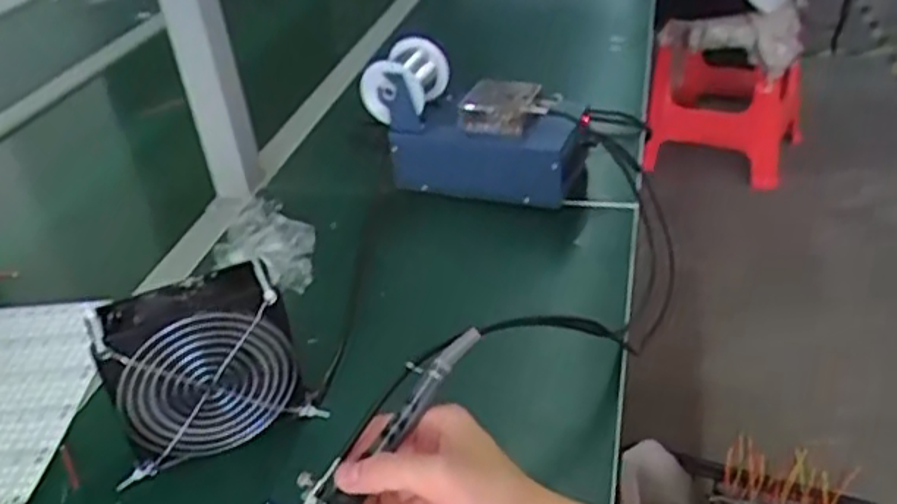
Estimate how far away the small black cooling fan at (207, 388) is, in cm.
54.4
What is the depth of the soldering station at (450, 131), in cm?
77.3
